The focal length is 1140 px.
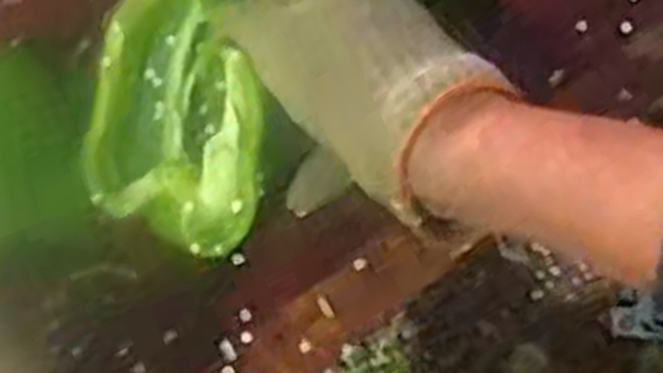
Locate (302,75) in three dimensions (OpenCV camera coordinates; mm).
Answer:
(-10, -37, 379)

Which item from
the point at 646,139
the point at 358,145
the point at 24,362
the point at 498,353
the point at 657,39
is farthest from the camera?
the point at 498,353

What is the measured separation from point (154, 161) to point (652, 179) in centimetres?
19.2

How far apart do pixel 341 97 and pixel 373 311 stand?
1.485ft

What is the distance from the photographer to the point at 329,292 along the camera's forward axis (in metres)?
0.824

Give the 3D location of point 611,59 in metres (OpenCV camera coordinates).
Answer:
(0.116, -0.052, 0.478)

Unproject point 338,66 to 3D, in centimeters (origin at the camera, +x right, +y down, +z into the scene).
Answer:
(0.2, -3.9, 37.3)

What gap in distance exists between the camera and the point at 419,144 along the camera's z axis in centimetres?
35.7

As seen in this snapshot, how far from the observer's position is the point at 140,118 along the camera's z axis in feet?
1.433

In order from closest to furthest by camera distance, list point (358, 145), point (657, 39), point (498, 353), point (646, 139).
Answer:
1. point (646, 139)
2. point (358, 145)
3. point (657, 39)
4. point (498, 353)

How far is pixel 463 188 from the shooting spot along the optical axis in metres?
0.356

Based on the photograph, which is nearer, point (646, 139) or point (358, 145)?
point (646, 139)

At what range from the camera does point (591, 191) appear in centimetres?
34.0

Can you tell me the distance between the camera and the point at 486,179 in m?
0.351

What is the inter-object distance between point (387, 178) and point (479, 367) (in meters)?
0.408

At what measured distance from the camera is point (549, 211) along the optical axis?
0.346m

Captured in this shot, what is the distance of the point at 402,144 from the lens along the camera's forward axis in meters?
0.361

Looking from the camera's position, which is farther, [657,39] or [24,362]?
[657,39]

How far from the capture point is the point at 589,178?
341 mm

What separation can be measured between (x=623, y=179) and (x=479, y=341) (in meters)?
0.428

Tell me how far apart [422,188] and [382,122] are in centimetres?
2.5

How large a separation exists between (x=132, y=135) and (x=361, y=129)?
4.25 inches

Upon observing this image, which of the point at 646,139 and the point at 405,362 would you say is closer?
the point at 646,139
